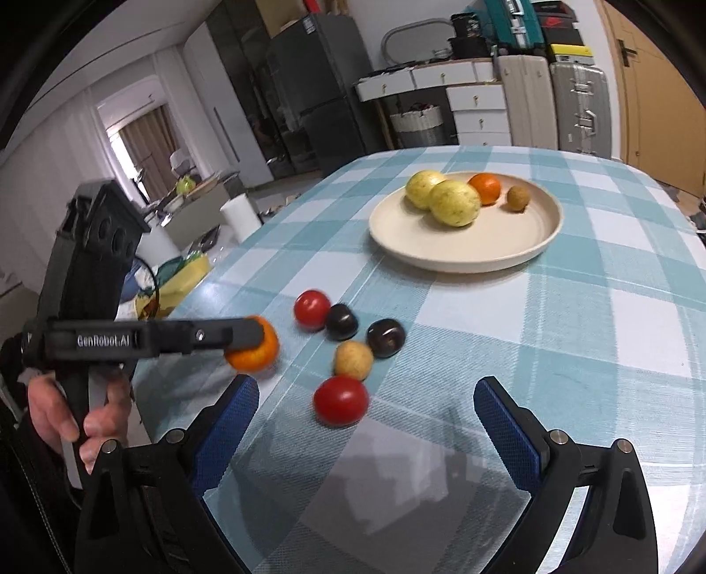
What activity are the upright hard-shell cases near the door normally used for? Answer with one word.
Travel
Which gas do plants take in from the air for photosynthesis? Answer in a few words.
Carbon dioxide
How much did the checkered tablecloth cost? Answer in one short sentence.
The photo can't tell us what the tablecloth cost.
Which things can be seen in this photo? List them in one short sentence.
There are small round fruit-like items, a cream plate, a checkered tablecloth, black grippers, a hand, suitcases, drawers and a door.
Farther one, the small red tomato at (341, 401) or point (336, 226)?
point (336, 226)
